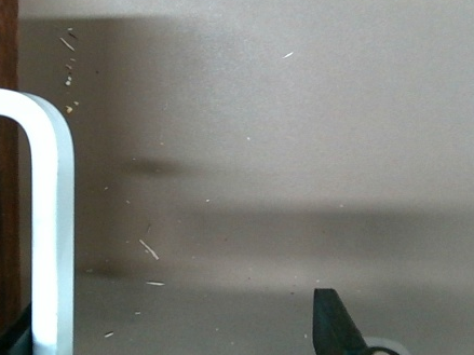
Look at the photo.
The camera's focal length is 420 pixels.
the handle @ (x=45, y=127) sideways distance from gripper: Left 3.7 cm.
